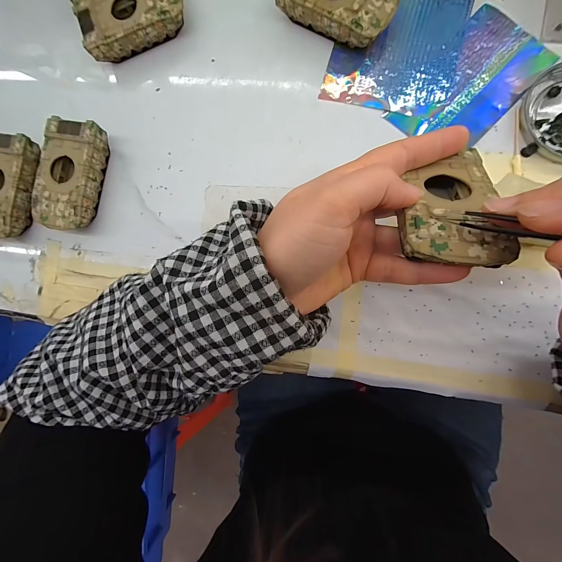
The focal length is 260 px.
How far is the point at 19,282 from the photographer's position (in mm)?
258

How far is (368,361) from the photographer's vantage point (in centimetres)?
21.4

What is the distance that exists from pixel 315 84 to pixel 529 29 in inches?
6.98

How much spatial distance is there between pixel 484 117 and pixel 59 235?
0.40 meters

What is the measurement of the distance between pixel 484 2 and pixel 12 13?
47.7 cm

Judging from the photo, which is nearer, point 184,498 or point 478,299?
point 478,299

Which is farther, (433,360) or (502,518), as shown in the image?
(502,518)

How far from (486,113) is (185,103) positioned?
26.3 centimetres

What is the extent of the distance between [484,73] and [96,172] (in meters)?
0.34

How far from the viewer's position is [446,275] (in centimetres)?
13.2

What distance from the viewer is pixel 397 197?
12.7cm

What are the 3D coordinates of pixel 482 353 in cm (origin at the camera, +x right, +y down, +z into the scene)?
(16.0, 5.7, 20.7)

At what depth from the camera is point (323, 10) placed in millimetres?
212

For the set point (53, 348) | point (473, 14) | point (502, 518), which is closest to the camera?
point (53, 348)

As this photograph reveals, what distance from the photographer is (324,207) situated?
11.7 cm

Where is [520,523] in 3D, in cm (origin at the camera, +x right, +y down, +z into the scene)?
(68.3, 69.3, 74.2)

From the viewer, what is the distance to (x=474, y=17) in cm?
22.0

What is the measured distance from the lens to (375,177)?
12.0 centimetres

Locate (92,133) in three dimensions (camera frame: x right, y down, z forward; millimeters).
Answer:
(-166, -130, 229)

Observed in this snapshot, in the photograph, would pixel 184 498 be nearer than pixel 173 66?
No

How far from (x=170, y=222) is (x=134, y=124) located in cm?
10.1

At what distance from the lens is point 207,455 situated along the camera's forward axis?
0.89 m

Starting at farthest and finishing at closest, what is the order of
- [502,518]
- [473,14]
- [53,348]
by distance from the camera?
[502,518] > [473,14] > [53,348]
